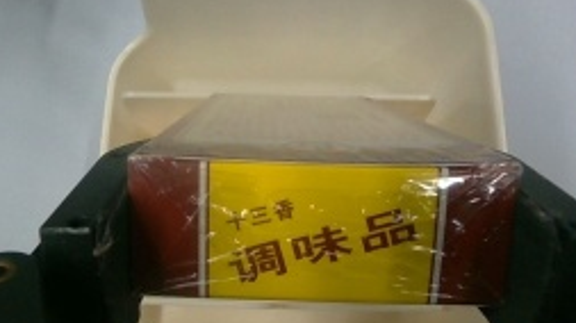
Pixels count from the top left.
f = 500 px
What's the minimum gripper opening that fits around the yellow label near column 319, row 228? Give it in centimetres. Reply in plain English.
For the yellow label near column 319, row 228, the width is 2.1 cm.
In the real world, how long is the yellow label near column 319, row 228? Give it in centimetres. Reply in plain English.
The overall length of the yellow label near column 319, row 228 works out to 3.5 cm.
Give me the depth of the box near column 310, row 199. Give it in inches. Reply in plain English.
From the viewpoint of this photo, the box near column 310, row 199 is 2.9 in away.
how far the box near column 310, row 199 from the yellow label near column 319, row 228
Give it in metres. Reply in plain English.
The 3D distance between the box near column 310, row 199 and the yellow label near column 319, row 228 comes to 0.005 m.
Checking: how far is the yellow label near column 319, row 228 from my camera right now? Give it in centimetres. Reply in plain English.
From the lens, the yellow label near column 319, row 228 is about 7.5 cm away.
